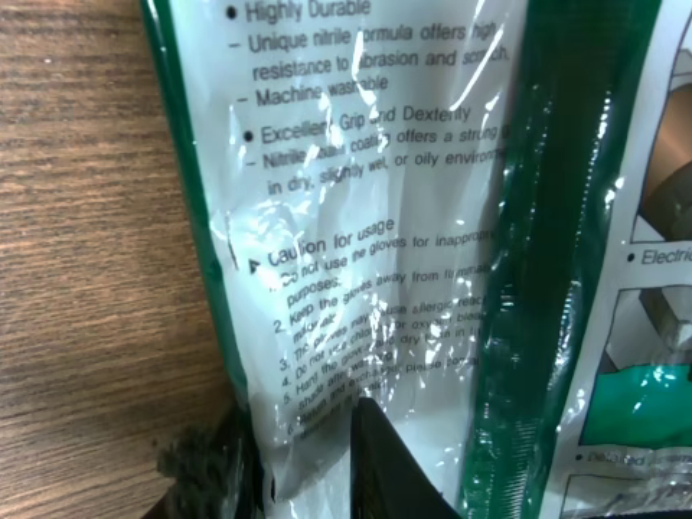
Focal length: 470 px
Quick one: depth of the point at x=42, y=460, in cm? 7.7 cm.
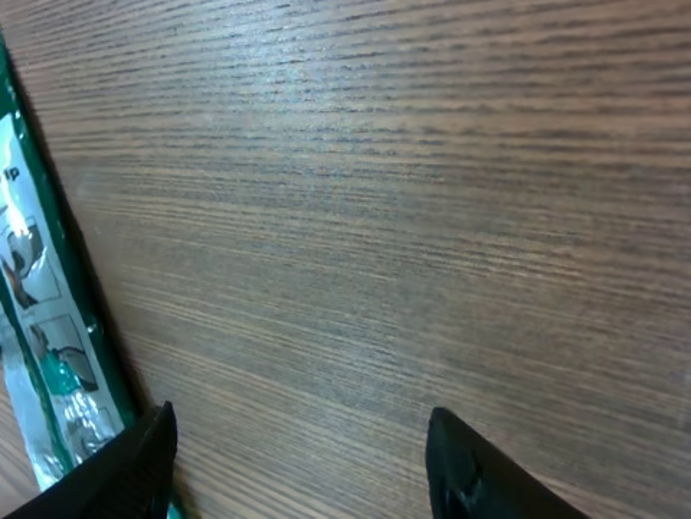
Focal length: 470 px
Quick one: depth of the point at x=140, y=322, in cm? 20.1 cm.
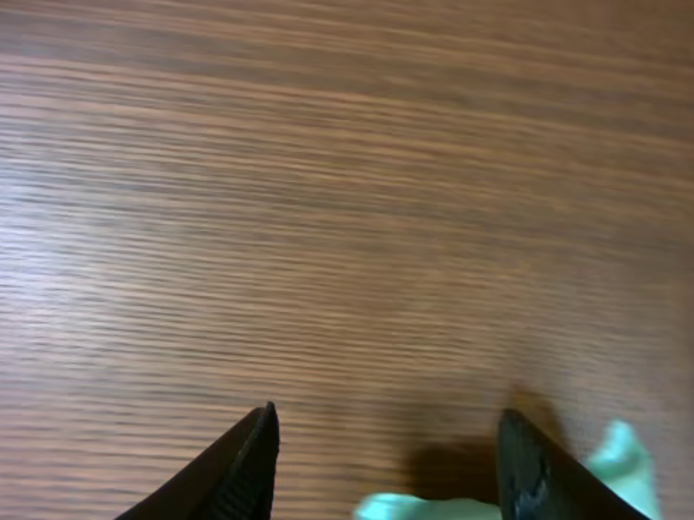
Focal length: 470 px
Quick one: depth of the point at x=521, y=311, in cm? 14.7 cm.
